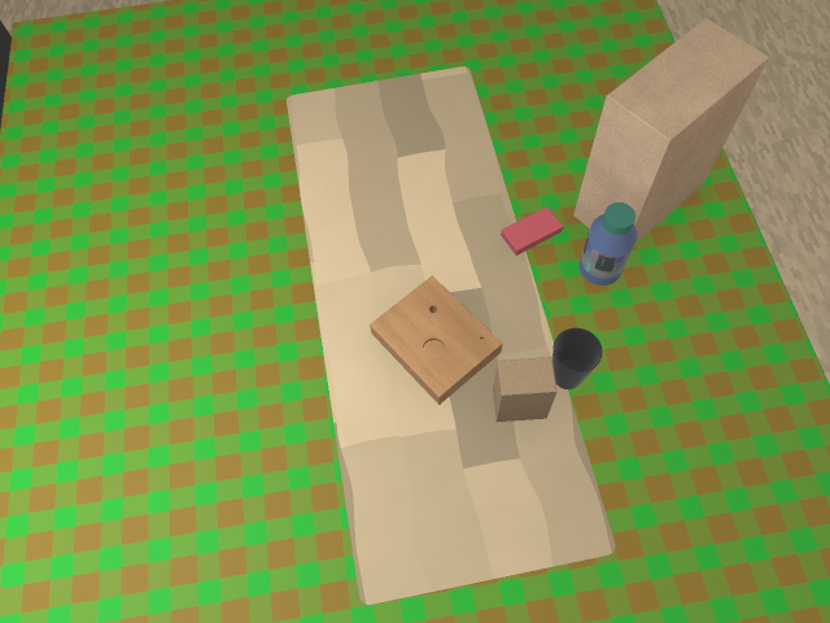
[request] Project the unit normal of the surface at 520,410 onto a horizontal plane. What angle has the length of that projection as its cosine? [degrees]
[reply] Around 0°
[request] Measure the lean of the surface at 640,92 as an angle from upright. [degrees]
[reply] Around 90°
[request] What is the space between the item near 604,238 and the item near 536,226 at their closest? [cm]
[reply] Around 4 centimetres
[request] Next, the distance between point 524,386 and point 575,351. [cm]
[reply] Around 10 centimetres
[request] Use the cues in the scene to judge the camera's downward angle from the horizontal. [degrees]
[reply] Around 63°
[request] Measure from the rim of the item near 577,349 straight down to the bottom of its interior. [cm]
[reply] Around 6 centimetres
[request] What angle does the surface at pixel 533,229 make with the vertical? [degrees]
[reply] Around 90°
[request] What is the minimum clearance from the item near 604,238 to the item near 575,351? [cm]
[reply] Around 9 centimetres
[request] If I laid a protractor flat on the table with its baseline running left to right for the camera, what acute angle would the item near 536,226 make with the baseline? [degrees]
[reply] Around 30°
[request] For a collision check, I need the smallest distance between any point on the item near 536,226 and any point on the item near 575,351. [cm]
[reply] Around 13 centimetres
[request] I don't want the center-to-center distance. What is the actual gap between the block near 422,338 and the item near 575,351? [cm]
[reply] Around 5 centimetres
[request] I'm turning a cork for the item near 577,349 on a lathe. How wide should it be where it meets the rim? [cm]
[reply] Around 4 centimetres
